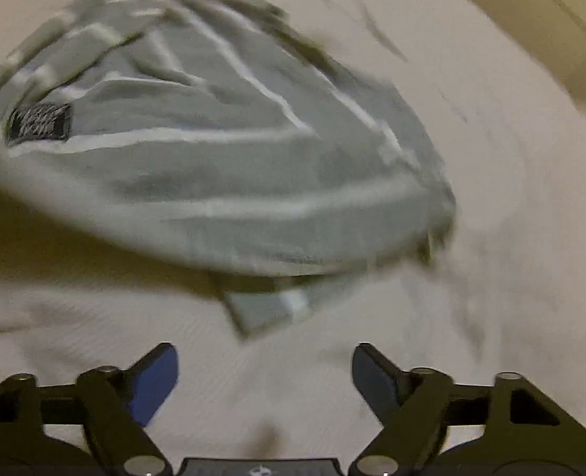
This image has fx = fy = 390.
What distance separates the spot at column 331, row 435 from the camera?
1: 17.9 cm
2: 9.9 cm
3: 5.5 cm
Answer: 1
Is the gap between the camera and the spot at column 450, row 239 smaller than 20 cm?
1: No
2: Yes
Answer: 1
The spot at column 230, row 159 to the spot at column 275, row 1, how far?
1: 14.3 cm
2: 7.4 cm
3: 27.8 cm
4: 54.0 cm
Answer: 3
